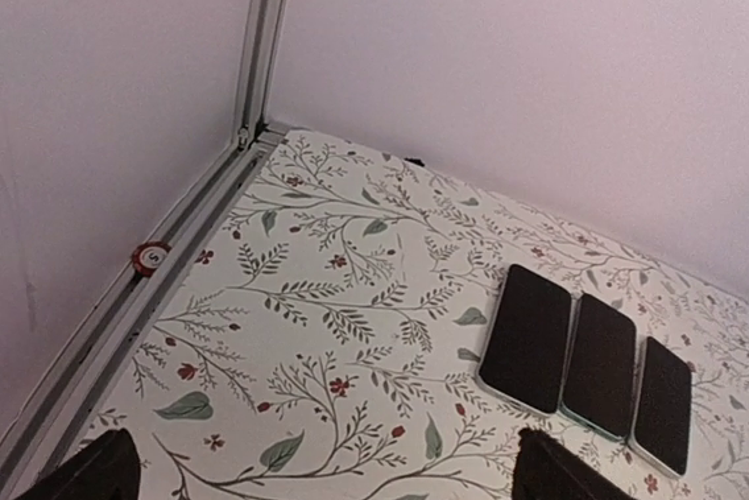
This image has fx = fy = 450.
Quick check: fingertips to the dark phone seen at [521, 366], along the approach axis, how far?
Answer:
About 0.173 m
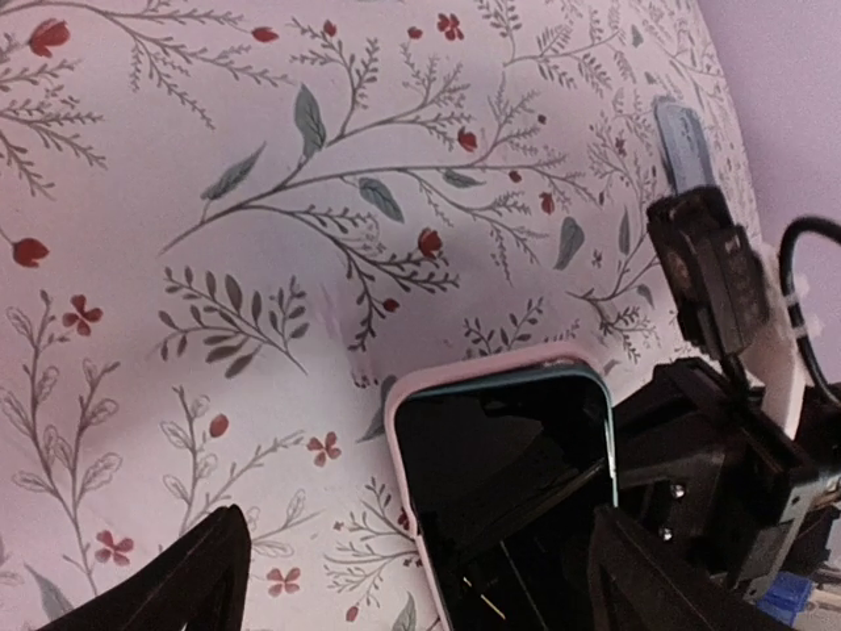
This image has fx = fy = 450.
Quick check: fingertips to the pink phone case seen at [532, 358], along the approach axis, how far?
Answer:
About 0.056 m
